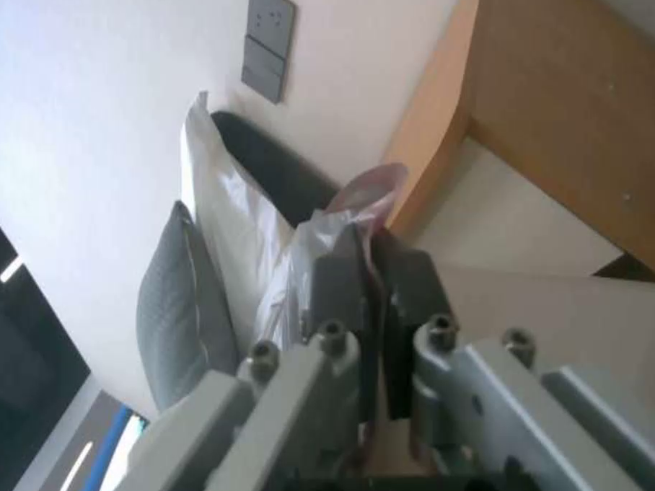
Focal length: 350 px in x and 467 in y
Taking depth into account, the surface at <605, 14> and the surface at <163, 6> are 771 mm apart.
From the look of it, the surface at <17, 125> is 1220 mm from the camera.
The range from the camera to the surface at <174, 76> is 824 mm.
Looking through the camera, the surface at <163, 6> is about 726 mm away.
